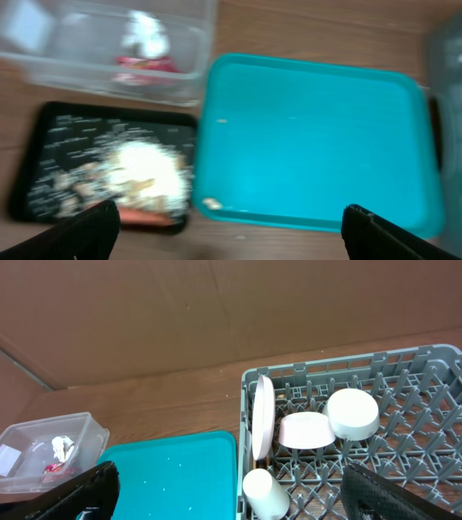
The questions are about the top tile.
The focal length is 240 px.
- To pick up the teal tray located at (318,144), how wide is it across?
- It's about 42.5 centimeters across.
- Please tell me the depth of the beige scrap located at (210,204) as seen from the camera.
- It's roughly 37.6 centimeters from the lens.
